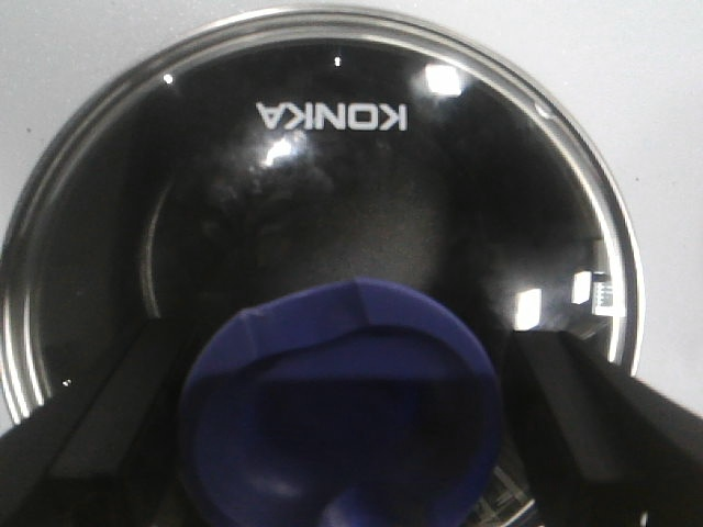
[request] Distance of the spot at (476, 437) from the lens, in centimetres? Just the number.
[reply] 10.0
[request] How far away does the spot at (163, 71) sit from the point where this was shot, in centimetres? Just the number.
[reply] 17.9
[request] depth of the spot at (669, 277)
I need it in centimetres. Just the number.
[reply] 24.7
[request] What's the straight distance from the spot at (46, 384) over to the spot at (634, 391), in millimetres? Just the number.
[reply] 161
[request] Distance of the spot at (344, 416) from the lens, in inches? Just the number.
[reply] 4.0
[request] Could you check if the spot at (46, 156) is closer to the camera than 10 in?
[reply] Yes.
